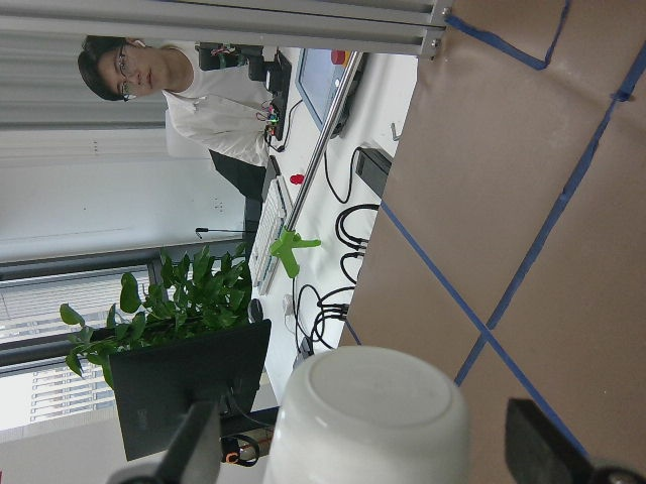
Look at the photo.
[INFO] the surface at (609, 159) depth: 34.3 cm.
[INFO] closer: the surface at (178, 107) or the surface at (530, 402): The surface at (530, 402).
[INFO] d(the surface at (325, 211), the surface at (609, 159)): 68.6 cm.
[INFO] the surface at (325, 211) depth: 99.4 cm.
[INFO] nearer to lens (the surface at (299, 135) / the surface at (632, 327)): The surface at (632, 327).
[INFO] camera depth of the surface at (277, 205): 119.3 cm.
